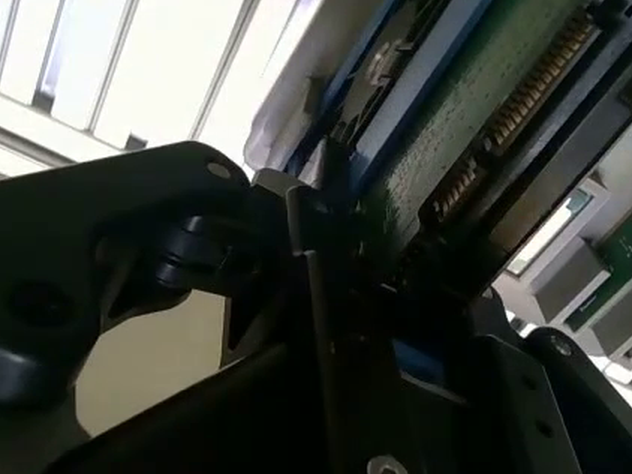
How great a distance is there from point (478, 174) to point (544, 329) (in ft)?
0.126

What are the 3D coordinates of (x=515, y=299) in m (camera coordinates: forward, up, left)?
(0.269, -0.029, -0.092)

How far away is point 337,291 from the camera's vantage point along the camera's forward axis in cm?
9.5

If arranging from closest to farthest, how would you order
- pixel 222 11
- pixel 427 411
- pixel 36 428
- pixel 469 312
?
pixel 36 428 → pixel 427 411 → pixel 469 312 → pixel 222 11

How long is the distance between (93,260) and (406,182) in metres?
0.062

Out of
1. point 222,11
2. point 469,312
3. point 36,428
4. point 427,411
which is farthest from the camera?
point 222,11

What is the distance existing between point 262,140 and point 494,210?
131 millimetres

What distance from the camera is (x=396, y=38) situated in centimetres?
15.6

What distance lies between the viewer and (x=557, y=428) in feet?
0.287

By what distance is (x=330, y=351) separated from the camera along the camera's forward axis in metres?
0.082

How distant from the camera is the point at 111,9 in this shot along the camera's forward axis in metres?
0.227

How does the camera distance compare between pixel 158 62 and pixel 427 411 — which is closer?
pixel 427 411

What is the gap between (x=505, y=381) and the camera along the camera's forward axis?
3.63 inches

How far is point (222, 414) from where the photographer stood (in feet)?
0.247

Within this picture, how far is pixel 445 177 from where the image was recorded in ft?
0.354

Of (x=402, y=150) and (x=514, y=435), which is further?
(x=402, y=150)

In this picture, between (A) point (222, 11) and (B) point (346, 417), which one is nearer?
(B) point (346, 417)

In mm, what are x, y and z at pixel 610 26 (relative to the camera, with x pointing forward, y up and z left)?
(89, 33, -46)

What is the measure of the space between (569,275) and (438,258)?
6.46 inches

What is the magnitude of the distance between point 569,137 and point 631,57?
15 millimetres

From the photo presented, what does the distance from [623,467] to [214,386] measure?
0.219 feet

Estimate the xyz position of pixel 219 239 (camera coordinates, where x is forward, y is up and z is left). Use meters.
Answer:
(0.105, 0.000, 0.017)

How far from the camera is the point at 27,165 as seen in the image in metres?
0.267
